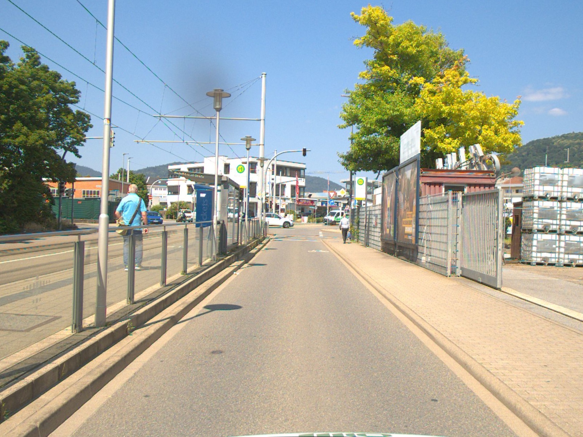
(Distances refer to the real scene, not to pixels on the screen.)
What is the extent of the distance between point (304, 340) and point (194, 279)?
4840 millimetres

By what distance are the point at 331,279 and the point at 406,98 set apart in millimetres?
21051

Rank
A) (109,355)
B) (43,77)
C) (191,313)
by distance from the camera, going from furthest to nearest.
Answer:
(43,77) > (191,313) > (109,355)

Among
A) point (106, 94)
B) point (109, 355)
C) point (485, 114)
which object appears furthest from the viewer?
point (485, 114)

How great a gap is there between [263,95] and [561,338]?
3278 centimetres

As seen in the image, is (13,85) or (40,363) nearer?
(40,363)

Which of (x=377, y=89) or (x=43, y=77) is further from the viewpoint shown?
(x=43, y=77)

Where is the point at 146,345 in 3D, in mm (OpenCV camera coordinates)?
(-1670, 1395, 6851)

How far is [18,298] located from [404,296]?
666 cm

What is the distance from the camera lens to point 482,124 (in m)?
32.7

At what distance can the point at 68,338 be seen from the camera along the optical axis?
239 inches

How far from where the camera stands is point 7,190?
34.6 metres

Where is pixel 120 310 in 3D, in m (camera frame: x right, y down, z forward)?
(-2.24, 1.15, 7.81)

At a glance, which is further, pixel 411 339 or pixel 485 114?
pixel 485 114

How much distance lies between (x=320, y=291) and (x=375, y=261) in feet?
25.2

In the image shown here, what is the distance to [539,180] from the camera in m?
20.8

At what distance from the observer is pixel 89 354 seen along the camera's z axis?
5732mm

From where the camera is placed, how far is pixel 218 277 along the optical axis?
1397 centimetres

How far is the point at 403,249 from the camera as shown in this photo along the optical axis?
21.0 m

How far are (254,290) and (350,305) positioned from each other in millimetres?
2862

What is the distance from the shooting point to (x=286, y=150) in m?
44.6

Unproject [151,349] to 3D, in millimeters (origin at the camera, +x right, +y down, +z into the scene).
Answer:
(-1631, 1462, 6942)

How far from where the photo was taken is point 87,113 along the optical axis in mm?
43192
